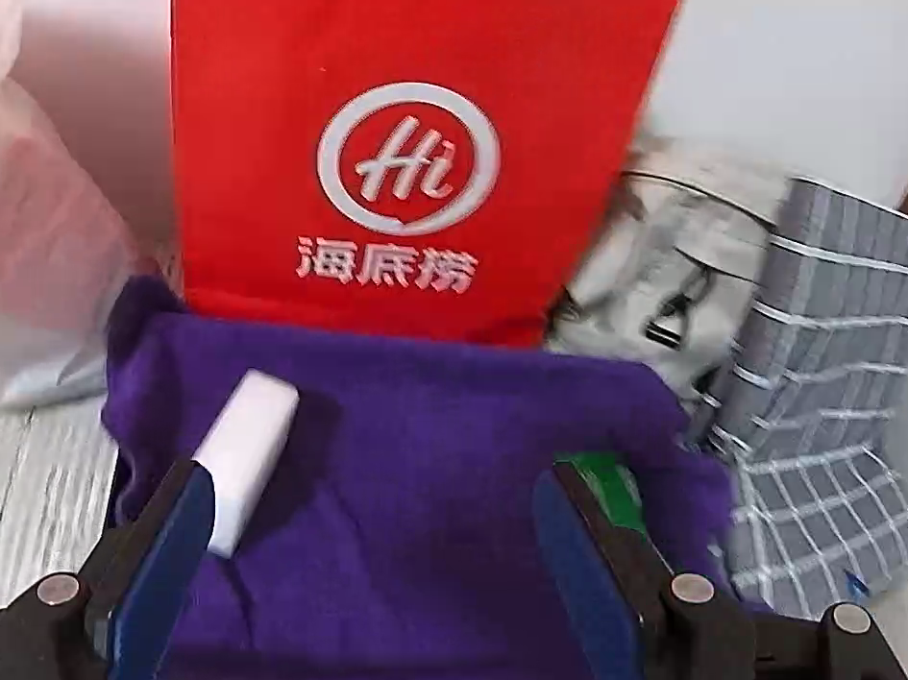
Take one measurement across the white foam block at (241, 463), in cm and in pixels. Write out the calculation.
Physical span ≈ 3.6 cm
Edges: (200, 445), (269, 476)
Span in pixels = √((269 - 200)² + (476 - 445)²) = 76 px
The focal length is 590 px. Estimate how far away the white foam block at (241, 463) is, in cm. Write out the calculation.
Distance from the camera = focal length · physical span / span in pixels = 590 · 3.6 / 76 = 27.9 cm
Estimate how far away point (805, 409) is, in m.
0.345
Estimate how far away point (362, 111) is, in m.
0.253
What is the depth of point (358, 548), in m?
0.294
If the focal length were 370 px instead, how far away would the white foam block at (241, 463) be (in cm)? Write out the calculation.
Distance from the camera = focal length · physical span / span in pixels = 370 · 3.6 / 76 = 17.5 cm
